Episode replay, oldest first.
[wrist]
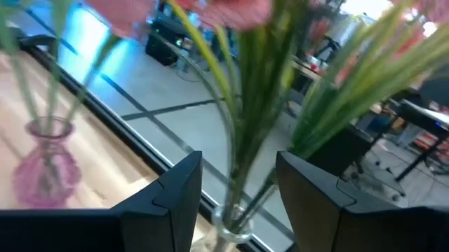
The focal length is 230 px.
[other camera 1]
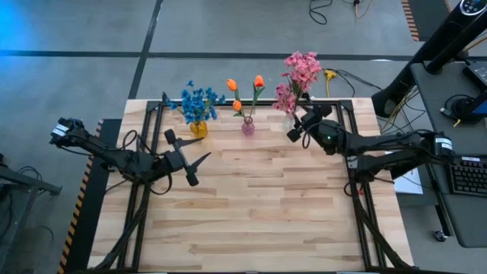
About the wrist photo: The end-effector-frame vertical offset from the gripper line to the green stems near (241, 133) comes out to 0.3 centimeters up.
